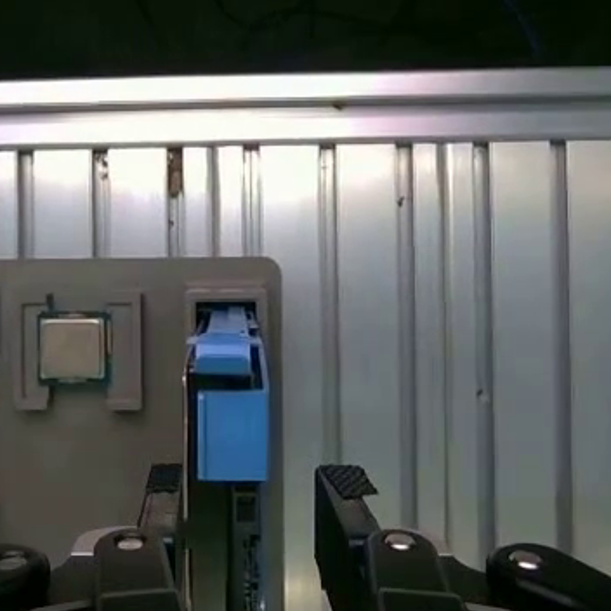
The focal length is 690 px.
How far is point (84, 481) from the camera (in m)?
0.354
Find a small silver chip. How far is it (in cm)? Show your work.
Location: (73, 341)
Opposite edges: (40, 348), (105, 348)
Size in pixels = 105 - 40 = 65 px
Real size ≈ 3.2 cm
Distance = focal length * real size / size in pixels = 690 * 3.2 / 65 = 34.0 cm
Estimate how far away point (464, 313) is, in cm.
35.7
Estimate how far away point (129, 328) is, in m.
0.345
